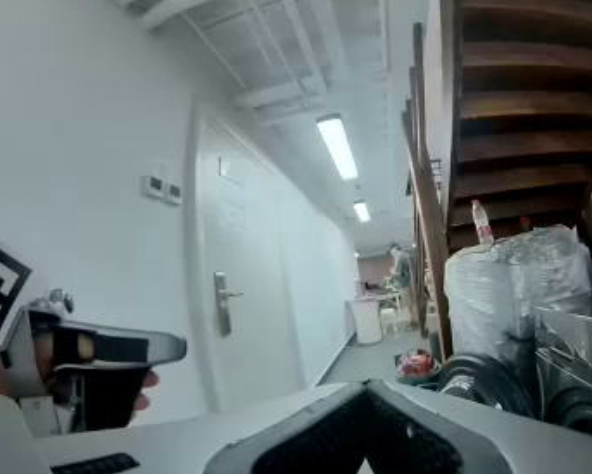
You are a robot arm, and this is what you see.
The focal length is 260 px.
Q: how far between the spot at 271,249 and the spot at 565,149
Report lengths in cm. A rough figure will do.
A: 220
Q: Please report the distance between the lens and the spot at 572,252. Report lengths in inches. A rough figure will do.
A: 26
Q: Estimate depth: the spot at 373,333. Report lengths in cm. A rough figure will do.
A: 383
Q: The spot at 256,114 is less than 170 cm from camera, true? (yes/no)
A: no
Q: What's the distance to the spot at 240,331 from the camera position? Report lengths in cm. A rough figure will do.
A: 147
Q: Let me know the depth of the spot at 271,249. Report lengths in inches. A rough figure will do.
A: 82
